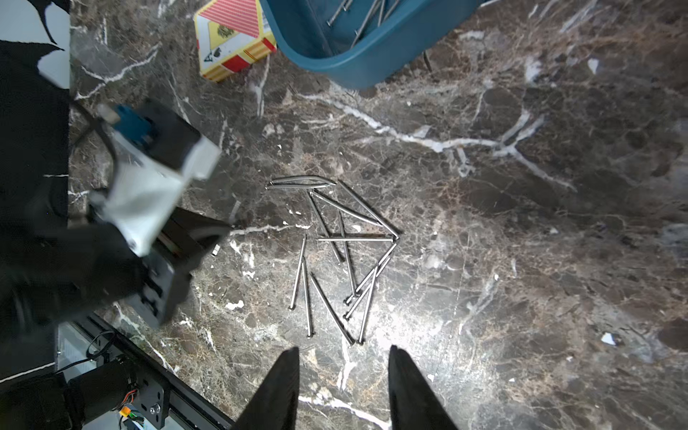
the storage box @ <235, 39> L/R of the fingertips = left
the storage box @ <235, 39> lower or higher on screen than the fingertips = higher
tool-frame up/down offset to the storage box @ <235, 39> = up: 5.2 inches
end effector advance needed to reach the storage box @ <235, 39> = 9.1 inches
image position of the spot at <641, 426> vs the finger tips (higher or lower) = lower
